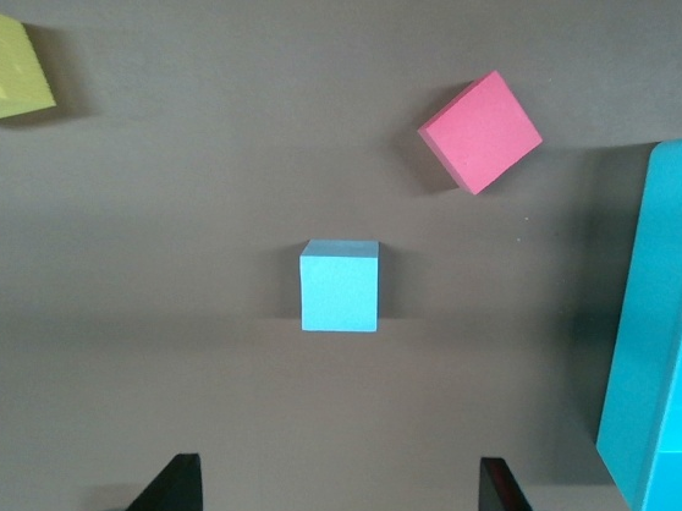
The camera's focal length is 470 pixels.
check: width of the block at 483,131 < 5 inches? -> yes
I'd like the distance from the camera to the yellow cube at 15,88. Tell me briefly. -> It's 12.8 inches away.
